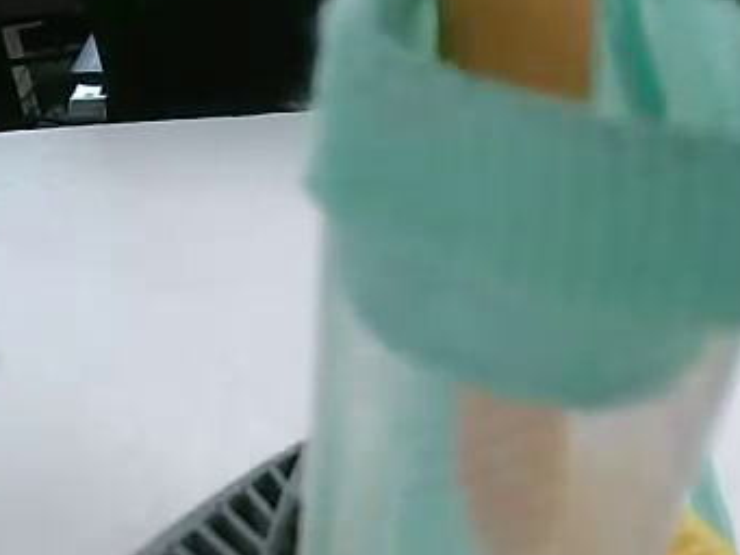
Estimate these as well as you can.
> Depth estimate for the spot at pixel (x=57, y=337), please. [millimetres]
Approximately 356 mm.
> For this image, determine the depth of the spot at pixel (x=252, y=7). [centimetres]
60 cm from the camera.
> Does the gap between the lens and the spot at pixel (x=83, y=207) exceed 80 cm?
No
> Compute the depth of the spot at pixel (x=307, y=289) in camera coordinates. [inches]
It's about 15 in away.
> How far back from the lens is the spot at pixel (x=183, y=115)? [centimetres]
That's 66 cm.
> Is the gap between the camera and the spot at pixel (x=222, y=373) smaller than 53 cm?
Yes
